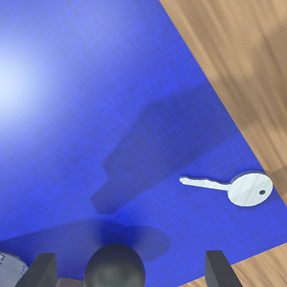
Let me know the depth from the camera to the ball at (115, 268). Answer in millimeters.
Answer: 157 millimeters
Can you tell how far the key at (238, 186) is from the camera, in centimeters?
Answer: 15.7 centimeters
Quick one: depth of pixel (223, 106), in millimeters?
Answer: 133 millimeters
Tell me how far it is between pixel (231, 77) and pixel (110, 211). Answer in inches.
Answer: 4.5 inches
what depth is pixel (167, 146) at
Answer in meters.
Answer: 0.145 meters
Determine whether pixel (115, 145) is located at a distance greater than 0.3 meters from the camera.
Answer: no
